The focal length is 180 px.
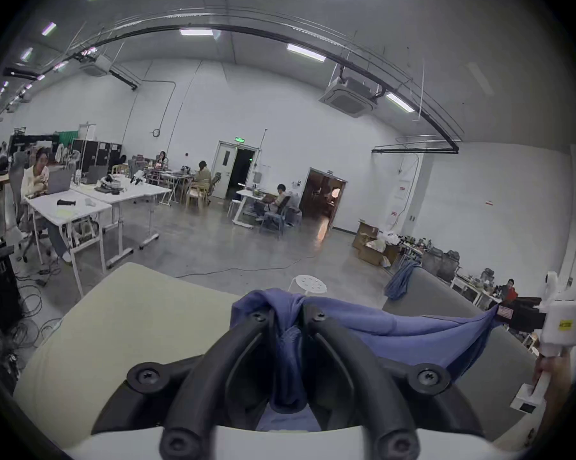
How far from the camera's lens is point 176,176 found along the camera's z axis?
389.6 centimetres

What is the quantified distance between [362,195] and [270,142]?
14.347ft

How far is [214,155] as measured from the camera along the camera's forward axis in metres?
5.887

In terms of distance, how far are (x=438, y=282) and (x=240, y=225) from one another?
3.975m

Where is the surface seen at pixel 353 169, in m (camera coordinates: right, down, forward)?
(2.687, -2.469, 6.894)

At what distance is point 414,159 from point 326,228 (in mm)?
5072

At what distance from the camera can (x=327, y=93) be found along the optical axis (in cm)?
296.3

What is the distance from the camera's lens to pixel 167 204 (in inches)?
151.21

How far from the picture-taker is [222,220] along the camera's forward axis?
416.2 centimetres

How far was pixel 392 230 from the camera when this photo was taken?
713.9cm

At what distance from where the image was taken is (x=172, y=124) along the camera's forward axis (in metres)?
5.177

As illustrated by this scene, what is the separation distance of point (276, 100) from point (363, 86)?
4.080 metres

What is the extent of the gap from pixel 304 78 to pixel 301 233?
574.2 cm

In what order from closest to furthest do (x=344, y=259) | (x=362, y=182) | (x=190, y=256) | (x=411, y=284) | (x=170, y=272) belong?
(x=411, y=284)
(x=170, y=272)
(x=190, y=256)
(x=344, y=259)
(x=362, y=182)

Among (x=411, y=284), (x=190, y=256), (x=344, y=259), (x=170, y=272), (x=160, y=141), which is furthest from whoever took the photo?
(x=160, y=141)

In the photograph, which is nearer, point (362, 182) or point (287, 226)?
point (287, 226)

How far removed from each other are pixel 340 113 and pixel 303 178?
3155 millimetres

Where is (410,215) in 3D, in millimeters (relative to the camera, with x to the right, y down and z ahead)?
(5167, -579, 6524)

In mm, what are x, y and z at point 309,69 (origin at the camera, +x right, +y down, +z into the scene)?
(752, -5395, 4488)

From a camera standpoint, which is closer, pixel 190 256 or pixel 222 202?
pixel 190 256

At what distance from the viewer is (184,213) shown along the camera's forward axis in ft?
12.269

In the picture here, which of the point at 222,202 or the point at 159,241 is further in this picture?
the point at 222,202

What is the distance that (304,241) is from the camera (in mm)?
4615
